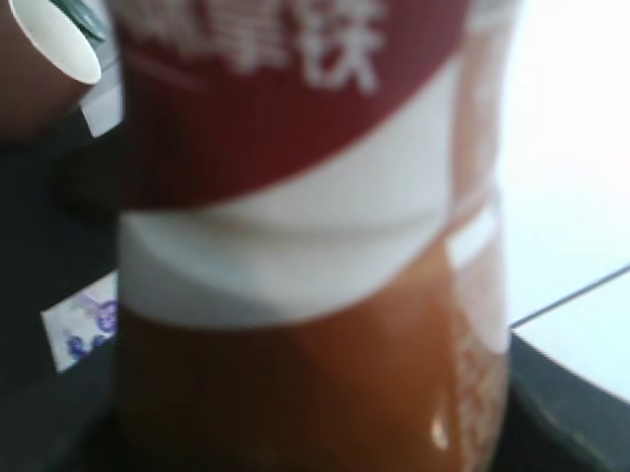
Query: Which sits closer to the camera, pixel [605, 36] or pixel [15, 275], in this frame?
Result: Pixel [15, 275]
Query: Which sits closer to the camera, pixel [67, 171] or pixel [27, 266], in this frame?
Result: Pixel [27, 266]
Query: Which sits closer to the camera, pixel [107, 296] or pixel [70, 123], in this frame?
Result: Pixel [107, 296]
Query: Determine the distance from pixel [599, 69] to pixel [70, 123].
Result: 48 cm
